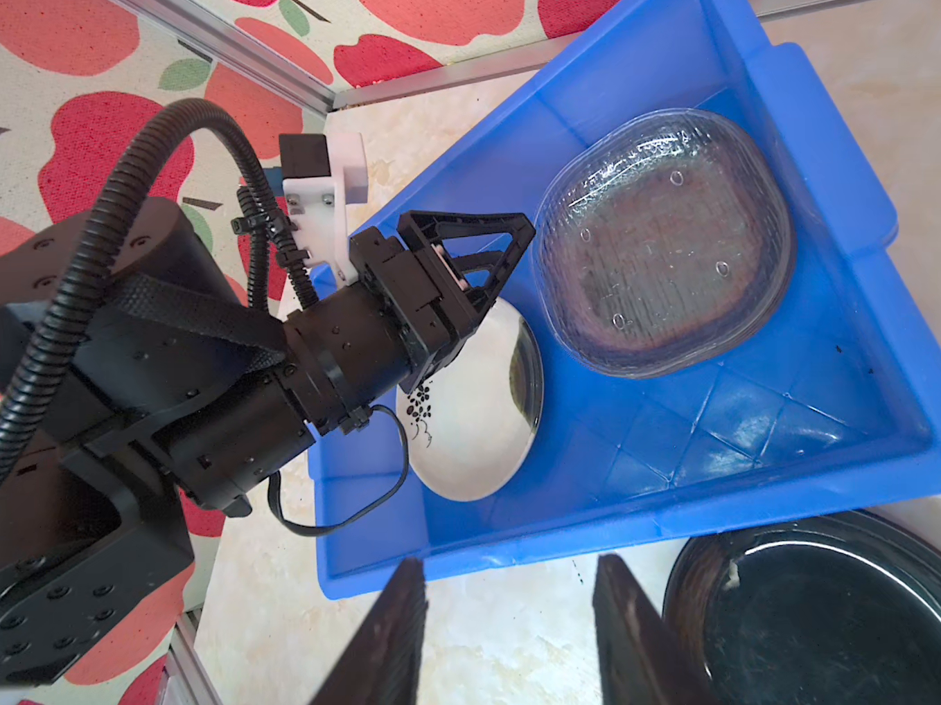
What translation of the gripper, in its own frame, lands the fingertips on the black plate at 854,648? right: 164 millimetres, down: 140 millimetres, forward: 65 millimetres
Must the end effector translate rightward to align with the blue plastic bin at 830,417? True or false? true
In this picture, how far from the camera is the blue plastic bin at 830,417? ~238 millimetres
